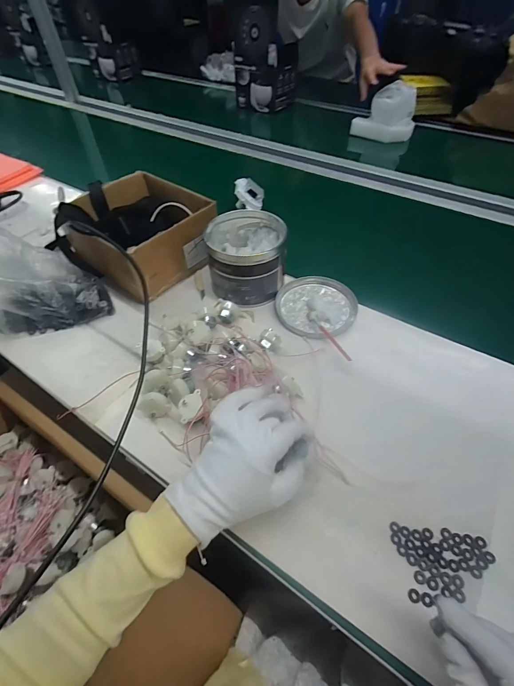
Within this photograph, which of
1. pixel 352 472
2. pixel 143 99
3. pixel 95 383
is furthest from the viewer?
pixel 143 99

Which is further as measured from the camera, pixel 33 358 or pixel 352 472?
pixel 33 358

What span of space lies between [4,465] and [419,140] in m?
1.346

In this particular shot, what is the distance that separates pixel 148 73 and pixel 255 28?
0.714m

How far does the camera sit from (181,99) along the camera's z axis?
155.3 cm

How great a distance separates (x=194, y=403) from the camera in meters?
0.396

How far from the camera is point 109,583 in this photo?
26.4 cm

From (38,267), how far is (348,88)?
1652mm

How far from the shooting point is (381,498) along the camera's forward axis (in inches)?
13.68

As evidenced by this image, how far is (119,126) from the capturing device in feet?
4.202

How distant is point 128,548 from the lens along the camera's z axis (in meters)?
0.276

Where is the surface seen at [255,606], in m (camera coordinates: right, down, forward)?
(-0.001, 0.328, 0.405)

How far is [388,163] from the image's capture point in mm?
1010

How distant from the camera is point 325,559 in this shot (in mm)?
321

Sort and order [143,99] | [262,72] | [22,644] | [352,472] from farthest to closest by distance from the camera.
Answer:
[143,99]
[262,72]
[352,472]
[22,644]

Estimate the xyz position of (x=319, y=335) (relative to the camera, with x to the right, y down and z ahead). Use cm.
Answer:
(9.5, -1.1, 49.1)

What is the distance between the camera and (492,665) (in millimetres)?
217

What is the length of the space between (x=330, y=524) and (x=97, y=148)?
1.614m

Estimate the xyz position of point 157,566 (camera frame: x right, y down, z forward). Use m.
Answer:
(-0.084, 0.188, 0.273)

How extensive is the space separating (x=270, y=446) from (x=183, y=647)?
0.261 metres

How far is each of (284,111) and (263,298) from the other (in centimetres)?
98.8

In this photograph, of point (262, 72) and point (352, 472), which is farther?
point (262, 72)

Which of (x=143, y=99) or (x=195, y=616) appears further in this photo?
(x=143, y=99)
